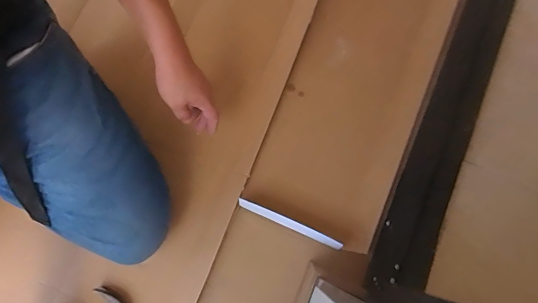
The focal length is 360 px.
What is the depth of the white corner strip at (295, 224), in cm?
63.7
